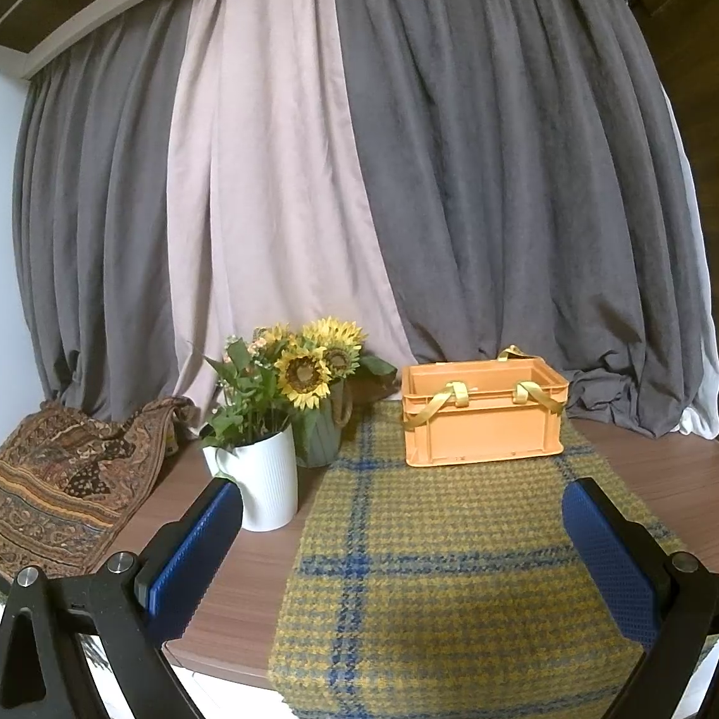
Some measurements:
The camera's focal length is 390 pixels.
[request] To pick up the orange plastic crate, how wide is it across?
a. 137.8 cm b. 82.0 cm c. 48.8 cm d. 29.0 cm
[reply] d
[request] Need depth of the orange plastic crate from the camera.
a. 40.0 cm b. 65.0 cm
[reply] b
